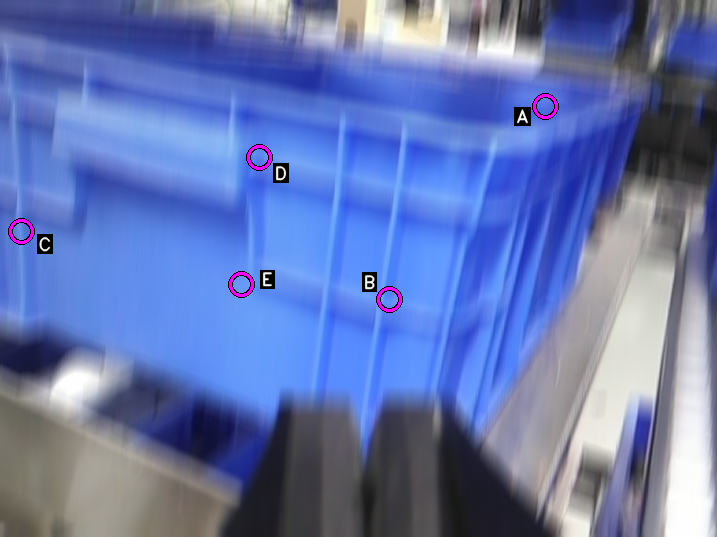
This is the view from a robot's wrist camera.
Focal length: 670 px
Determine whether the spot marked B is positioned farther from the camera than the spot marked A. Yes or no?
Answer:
no
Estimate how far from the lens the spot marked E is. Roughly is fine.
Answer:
The depth of the spot marked E is 31 centimetres.
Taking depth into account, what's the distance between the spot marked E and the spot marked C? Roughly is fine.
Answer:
The distance from the spot marked E to the spot marked C is 14 centimetres.
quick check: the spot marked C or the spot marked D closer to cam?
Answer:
Depth-wise, of the spot marked C and the spot marked D, the nearer is the spot marked D.
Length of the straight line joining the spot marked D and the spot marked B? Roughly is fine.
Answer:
Between the spot marked D and the spot marked B, the distance is 8 centimetres.
